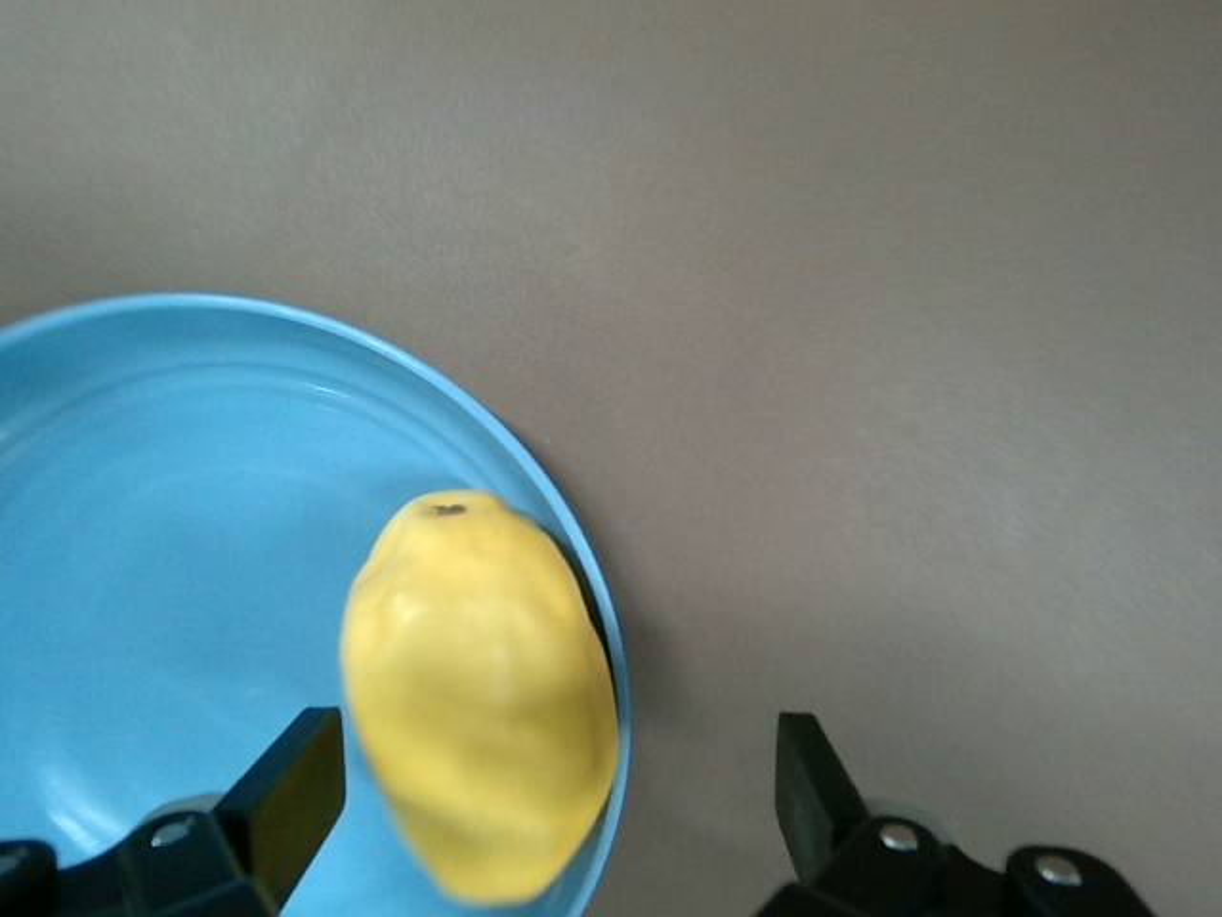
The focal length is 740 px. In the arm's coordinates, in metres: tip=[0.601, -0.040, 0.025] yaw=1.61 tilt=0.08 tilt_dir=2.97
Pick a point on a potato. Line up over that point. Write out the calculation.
Potato: pixel (482, 688)
Spot straight below the gripper: (567, 730)
Gap right in the image ≈ -0.015 m
Gap up in the image ≈ 0.018 m
Image right, in the arm's axes = (cos(yaw), sin(yaw)) = (cos(1.61), sin(1.61)) = (-0.039, 0.999)
Image up, in the arm's axes = (-sin(yaw), cos(yaw)) = (-0.999, -0.039)
Move = gap right * image right + gap up * image up = -0.015 * (-0.039, 0.999) + 0.018 * (-0.999, -0.039) = (-0.017, -0.016) m
Goal = tip + move = (0.601, -0.040) + (-0.017, -0.016) = (0.584, -0.056) m
Distance to move = sqrt((-0.017)^2 + (-0.016)^2) = 0.023 m
Lined up before the move (within 0.02 m)? 0.023 >= 0.02, so no
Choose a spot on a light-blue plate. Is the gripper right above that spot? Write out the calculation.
Light-blue plate: pixel (172, 554)
Spot straight below the gripper: (567, 730)
Gap right in the image ≈ -0.102 m
Gap up in the image ≈ 0.036 m
Image right, in the arm's axes = (cos(yaw), sin(yaw)) = (cos(1.61), sin(1.61)) = (-0.039, 0.999)
Image up, in the arm's axes = (-sin(yaw), cos(yaw)) = (-0.999, -0.039)
Move = gap right * image right + gap up * image up = -0.102 * (-0.039, 0.999) + 0.036 * (-0.999, -0.039) = (-0.032, -0.103) m
Goal = tip + move = (0.601, -0.040) + (-0.032, -0.103) = (0.569, -0.143) m
Distance to move = sqrt((-0.032)^2 + (-0.103)^2) = 0.108 m
Lined up (within 0.02 m)? 0.108 >= 0.02, so no
